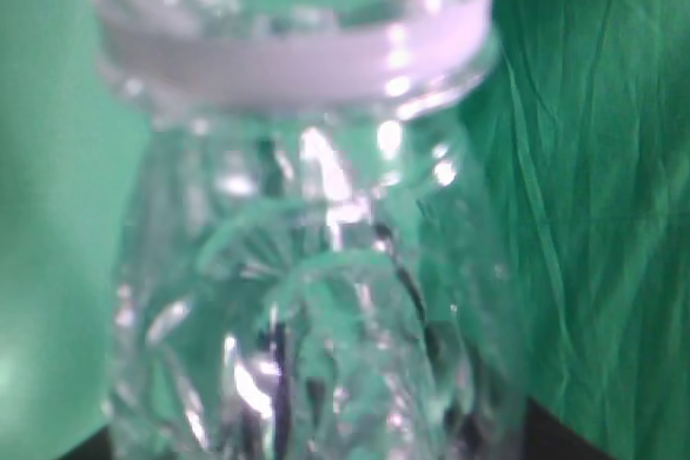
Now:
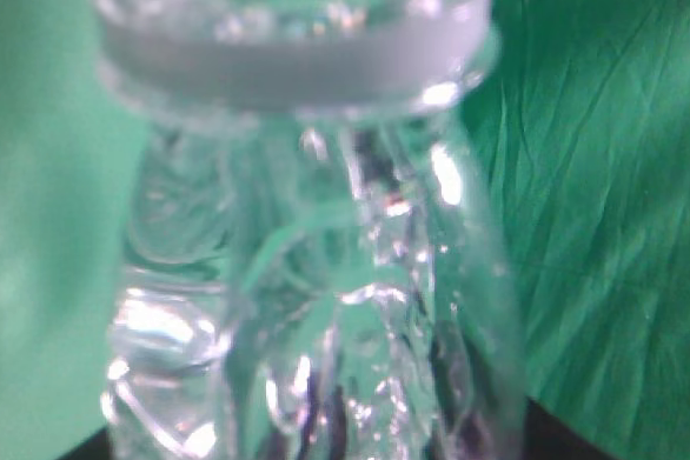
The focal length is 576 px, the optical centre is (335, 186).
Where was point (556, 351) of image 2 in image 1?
[626, 301]
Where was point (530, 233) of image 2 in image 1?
[569, 189]
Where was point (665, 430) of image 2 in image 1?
out of view
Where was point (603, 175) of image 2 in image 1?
[629, 112]
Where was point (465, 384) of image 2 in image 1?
on the gripper
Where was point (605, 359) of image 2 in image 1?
[680, 298]
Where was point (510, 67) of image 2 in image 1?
[506, 29]
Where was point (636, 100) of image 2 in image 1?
[643, 27]
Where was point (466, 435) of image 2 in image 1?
on the gripper
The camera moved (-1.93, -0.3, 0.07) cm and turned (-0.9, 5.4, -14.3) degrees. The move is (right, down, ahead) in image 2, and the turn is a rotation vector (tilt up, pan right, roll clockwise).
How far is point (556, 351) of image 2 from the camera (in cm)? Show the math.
Match in image 1: (626, 301)
Lens distortion: small
Without the rotation = (626, 301) rotated by (0.9, -5.4, 14.3) degrees = (526, 346)
Parallax in x = 526 − 556 = -30 px
Pixels from centre = 526 − 335 = 191 px
Depth = (focal length × move right − pixels from centre × move ahead) ÷ parallax = (576 × (-1.93) − 191 × 0.07) ÷ (-30) = (-1111.68 − 13.37) ÷ (-30) = -1125.05 ÷ (-30) = 37.5 cm
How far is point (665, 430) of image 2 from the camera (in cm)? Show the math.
Match in image 1: out of view, so can't triangulate
Depth by eye ≈ 34.3 cm
